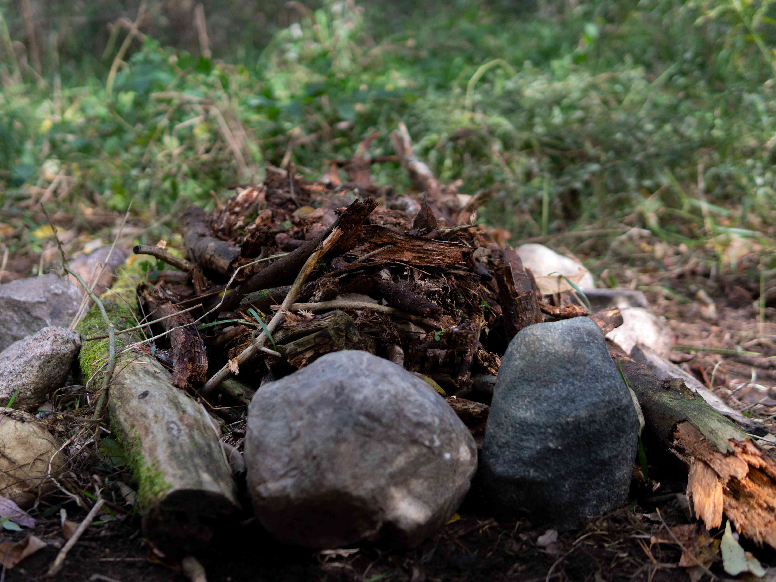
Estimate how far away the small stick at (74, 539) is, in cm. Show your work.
Edge pixels: (101, 498), (48, 576)
Physical size ≈ 26.8 cm
Apparent size = √((101 - 48)² + (576 - 498)²) = 94 px
Focal length ≈ 580 px
Depth = focal length · physical size / apparent size = 580 · 26.8 / 94 = 165.4 cm
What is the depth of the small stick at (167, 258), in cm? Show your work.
Edge pixels: (135, 246), (194, 267)
Physical size ≈ 30.0 cm
Apparent size = √((194 - 135)² + (267 - 246)²) = 63 px
Depth = focal length · physical size / apparent size = 580 · 30.0 / 63 = 276.2 cm
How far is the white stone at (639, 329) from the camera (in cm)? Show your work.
Edge pixels: (606, 336), (671, 336)
Physical size ≈ 35.1 cm
Apparent size = 671 - 606 = 65 px
Depth = focal length · physical size / apparent size = 580 · 35.1 / 65 = 313.2 cm
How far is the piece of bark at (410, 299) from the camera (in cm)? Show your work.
Edge pixels: (374, 278), (442, 311)
Physical size ≈ 29.3 cm
Apparent size = √((442 - 374)² + (311 - 278)²) = 76 px
Depth = focal length · physical size / apparent size = 580 · 29.3 / 76 = 223.6 cm
